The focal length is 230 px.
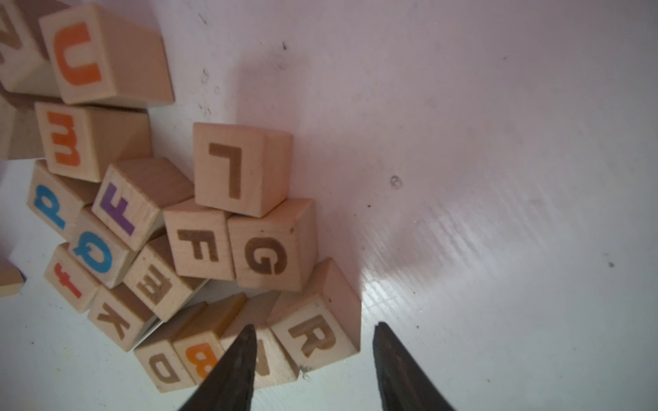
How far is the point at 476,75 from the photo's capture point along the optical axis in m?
0.09

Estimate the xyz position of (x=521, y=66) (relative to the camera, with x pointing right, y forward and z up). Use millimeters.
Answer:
(74, 85, 47)

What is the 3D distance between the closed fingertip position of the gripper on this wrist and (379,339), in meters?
0.02

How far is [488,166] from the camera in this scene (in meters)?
0.10

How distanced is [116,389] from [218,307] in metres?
0.16

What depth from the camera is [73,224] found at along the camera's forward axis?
0.12 meters

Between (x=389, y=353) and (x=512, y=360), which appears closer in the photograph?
(x=389, y=353)

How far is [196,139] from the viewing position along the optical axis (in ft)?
0.29

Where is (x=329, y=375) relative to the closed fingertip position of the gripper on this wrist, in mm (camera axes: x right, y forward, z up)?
(6, 45, -46)

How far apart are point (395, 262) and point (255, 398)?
0.14 m

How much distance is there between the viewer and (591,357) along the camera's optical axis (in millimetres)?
104

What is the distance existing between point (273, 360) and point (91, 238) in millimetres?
105

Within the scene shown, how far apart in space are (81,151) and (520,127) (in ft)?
0.60

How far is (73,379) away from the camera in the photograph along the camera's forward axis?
0.686ft

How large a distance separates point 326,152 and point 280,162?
0.076ft

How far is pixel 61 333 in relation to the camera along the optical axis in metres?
0.20

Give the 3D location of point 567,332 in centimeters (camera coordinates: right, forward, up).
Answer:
(11.2, 10.4, -5.3)

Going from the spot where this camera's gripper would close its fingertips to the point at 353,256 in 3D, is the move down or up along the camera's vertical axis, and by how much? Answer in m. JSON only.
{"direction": "up", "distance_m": 0.026}

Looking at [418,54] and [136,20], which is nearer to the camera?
[418,54]

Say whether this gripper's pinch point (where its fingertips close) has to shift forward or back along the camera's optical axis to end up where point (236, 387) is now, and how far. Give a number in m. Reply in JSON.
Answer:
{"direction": "back", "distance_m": 0.022}

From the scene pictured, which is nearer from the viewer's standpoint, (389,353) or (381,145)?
(389,353)

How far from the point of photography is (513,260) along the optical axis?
0.10 m

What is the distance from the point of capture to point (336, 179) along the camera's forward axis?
0.360 feet

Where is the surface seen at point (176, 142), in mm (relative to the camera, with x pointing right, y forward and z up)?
(-77, 124, 31)

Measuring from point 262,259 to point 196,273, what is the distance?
0.03 m
